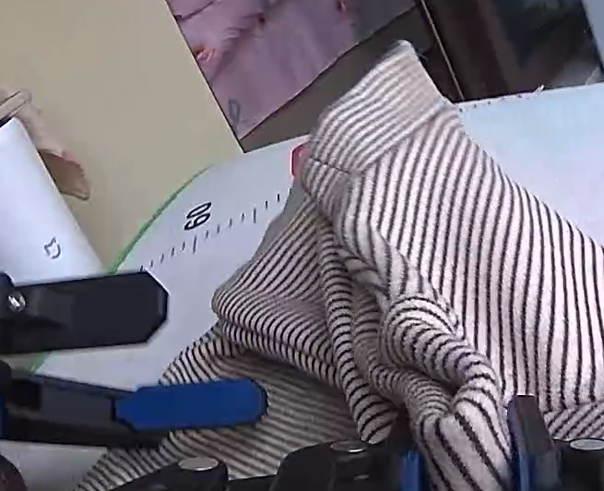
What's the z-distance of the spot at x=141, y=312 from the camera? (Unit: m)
0.192
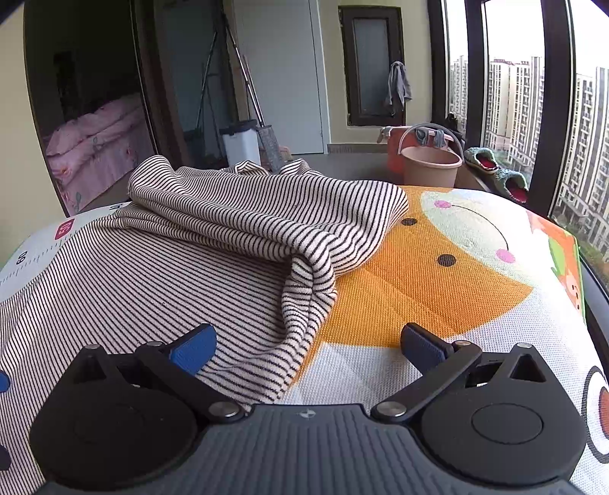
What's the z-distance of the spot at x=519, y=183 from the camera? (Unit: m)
0.829
